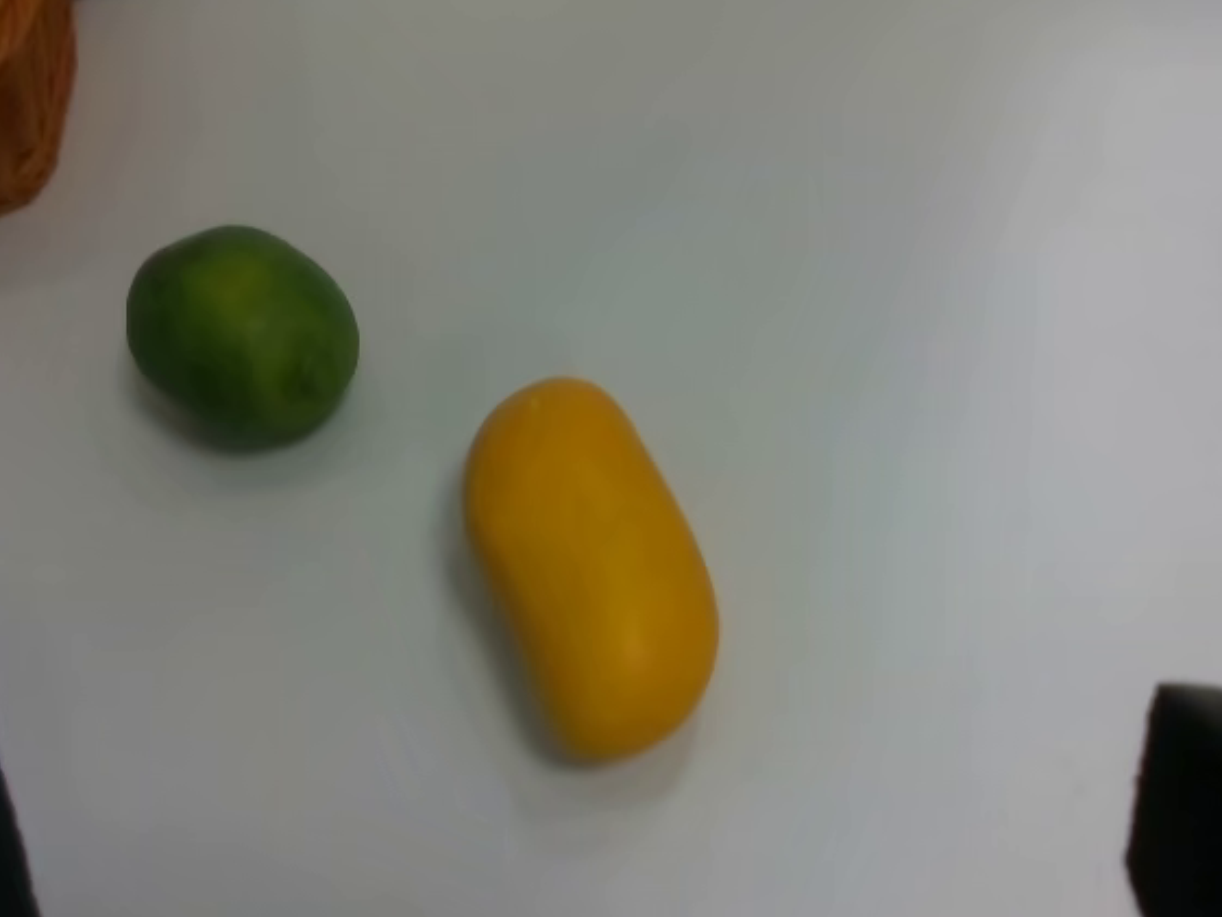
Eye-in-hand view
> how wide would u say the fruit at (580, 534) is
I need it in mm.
It measures about 46 mm.
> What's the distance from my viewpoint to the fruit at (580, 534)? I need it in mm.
Around 290 mm.
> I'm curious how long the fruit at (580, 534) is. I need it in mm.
Looks like 88 mm.
